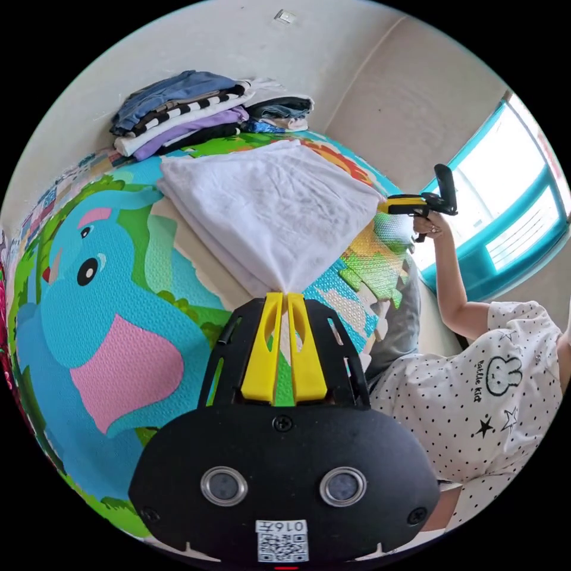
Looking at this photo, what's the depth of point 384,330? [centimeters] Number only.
25.1
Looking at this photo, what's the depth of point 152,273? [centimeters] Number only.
17.0
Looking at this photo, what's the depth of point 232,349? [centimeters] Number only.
7.7
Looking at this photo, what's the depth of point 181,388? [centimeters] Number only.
13.5
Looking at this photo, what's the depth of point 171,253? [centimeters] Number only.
18.9
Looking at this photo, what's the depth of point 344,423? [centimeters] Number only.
4.4
